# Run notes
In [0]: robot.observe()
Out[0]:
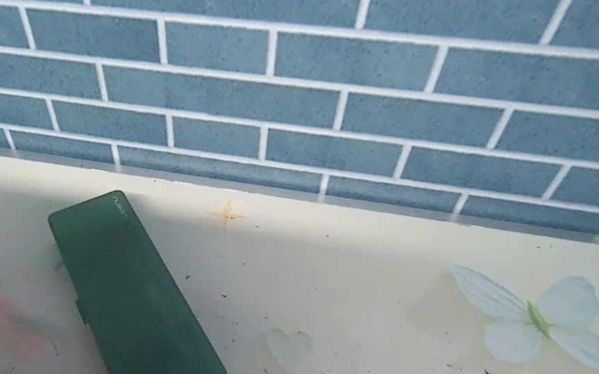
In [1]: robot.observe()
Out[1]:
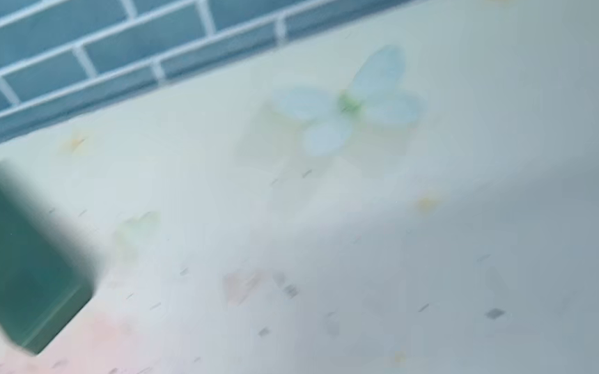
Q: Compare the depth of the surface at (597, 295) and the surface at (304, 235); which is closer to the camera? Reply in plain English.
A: The surface at (597, 295) is nearer.
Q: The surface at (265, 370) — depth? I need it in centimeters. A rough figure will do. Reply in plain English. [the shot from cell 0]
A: About 32 centimetres from the camera.
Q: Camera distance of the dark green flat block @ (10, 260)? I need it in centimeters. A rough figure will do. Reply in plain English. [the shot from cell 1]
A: About 33 centimetres from the camera.
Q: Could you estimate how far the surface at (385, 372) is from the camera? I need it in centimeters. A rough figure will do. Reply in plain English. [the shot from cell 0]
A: The depth is 33 centimetres.
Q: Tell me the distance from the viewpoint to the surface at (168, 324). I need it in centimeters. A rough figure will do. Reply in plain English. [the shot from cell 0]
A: Somewhere near 30 centimetres.
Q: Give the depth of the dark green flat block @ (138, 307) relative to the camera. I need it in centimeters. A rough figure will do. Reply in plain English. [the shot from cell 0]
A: 31 centimetres from the camera.
